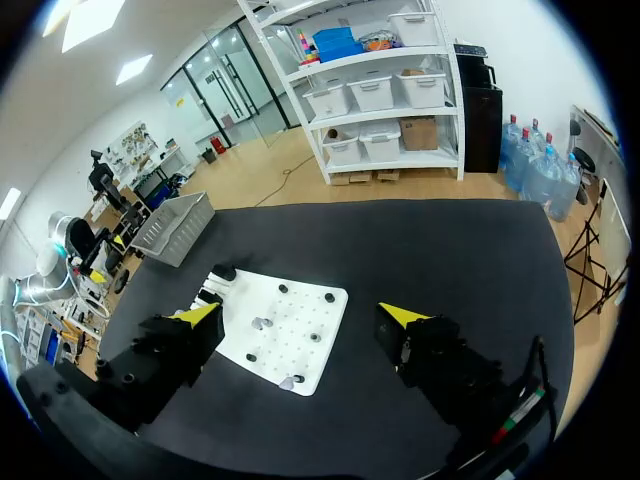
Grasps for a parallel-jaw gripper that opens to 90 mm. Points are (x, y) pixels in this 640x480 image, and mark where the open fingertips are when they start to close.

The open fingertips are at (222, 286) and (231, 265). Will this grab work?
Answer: Yes

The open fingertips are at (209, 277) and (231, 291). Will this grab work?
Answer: No

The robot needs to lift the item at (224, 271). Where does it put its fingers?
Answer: [[222, 291], [233, 260]]

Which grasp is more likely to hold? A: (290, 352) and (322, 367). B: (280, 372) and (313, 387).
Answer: B

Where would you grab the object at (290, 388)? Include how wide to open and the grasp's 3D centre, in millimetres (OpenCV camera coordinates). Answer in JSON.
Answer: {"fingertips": [[282, 378], [308, 386]], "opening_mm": 37, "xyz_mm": [-15, 186, 216]}

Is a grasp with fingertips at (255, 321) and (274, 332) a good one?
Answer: Yes

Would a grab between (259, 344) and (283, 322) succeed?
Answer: No

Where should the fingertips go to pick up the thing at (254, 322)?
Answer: [[253, 334], [276, 314]]

